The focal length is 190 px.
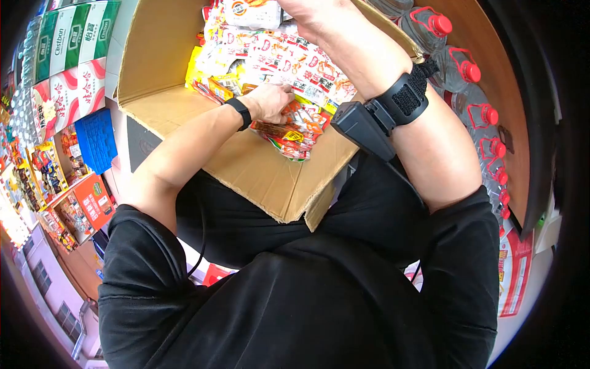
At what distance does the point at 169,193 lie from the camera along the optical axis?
22.1 centimetres

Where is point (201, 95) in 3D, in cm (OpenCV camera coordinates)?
(-26.3, -24.5, 57.0)

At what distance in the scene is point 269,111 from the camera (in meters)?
0.408

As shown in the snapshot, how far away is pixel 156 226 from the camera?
0.169 meters

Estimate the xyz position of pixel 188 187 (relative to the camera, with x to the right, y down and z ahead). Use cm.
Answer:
(-20.3, 4.4, 38.6)

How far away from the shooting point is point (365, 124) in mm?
153

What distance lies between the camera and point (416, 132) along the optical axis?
0.460ft

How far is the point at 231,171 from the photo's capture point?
38.6cm

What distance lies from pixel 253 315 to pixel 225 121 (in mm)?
294

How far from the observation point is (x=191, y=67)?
20.90 inches

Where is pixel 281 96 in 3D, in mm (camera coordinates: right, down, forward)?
(5, -164, 414)

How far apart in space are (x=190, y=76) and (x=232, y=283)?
2.063ft

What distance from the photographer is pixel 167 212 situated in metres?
0.205

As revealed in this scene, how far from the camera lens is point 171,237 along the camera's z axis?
184mm

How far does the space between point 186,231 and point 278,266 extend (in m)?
0.244

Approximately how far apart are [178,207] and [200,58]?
42.1 cm

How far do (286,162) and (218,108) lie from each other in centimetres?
25.5
